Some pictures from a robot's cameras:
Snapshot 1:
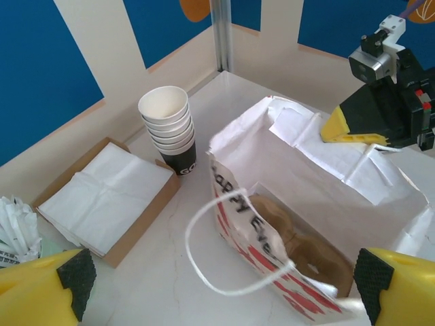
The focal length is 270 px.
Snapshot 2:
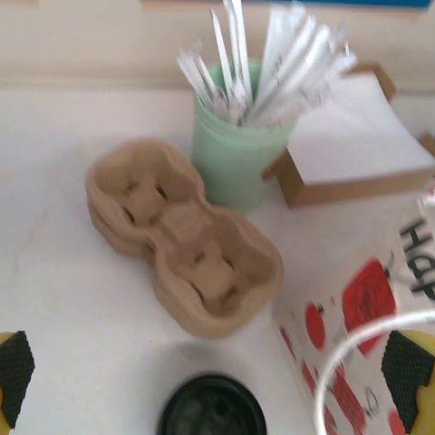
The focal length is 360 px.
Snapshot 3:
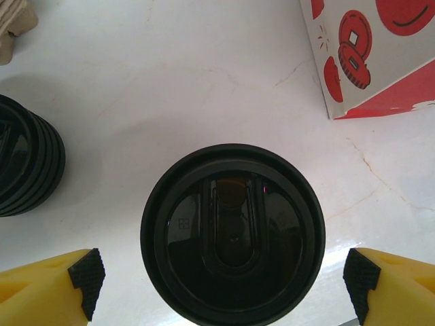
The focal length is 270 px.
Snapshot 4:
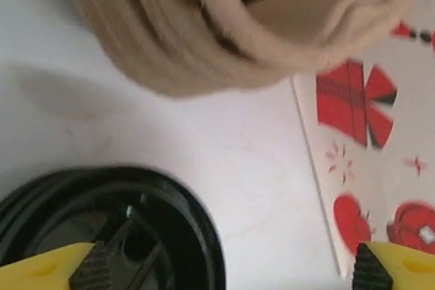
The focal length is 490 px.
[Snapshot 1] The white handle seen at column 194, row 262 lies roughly 417 mm from the fingertips.
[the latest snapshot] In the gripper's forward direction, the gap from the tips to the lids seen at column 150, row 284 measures 64 mm.
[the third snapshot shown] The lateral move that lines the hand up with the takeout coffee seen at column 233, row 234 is 5 mm right.
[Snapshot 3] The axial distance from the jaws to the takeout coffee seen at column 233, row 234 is 24 mm.
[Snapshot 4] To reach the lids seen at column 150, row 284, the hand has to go left.
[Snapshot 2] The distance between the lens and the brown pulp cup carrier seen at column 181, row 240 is 331 mm.
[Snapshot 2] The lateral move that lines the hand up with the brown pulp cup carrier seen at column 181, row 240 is 20 mm left.
